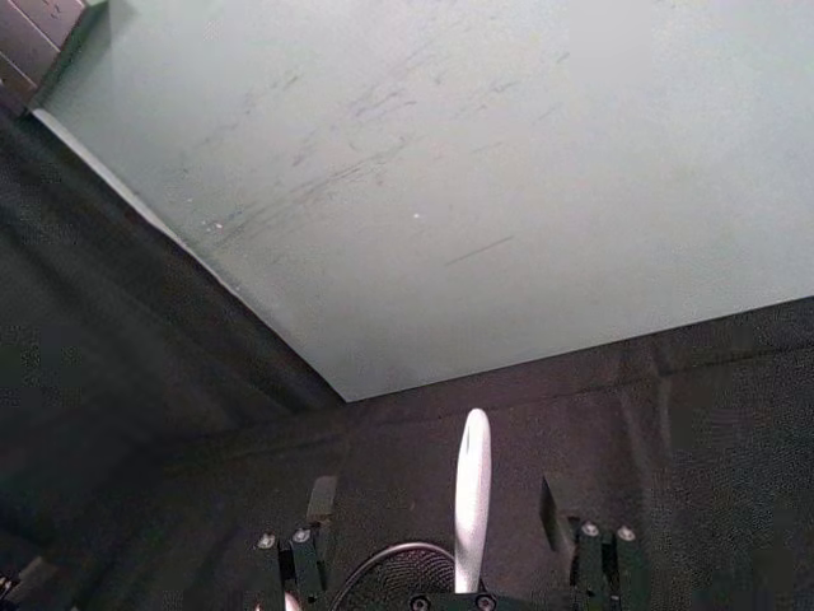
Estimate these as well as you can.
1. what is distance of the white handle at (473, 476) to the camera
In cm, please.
15.5 centimetres
